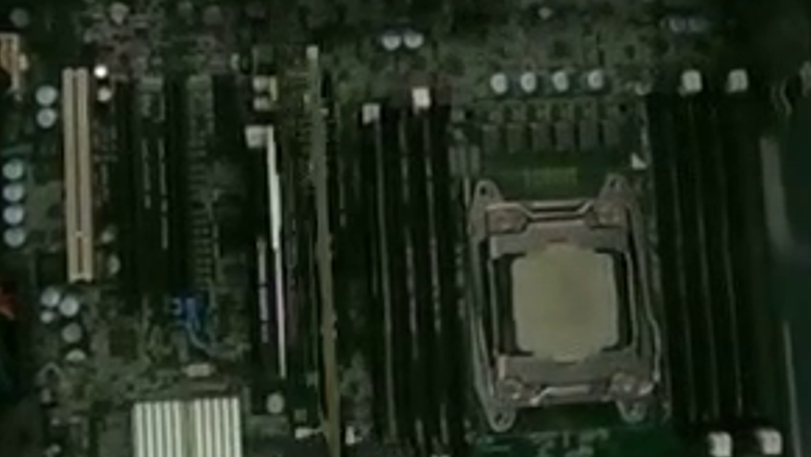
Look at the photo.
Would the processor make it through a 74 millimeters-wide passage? yep
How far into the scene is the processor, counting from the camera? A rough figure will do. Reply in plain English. The processor sits about 455 millimeters away.
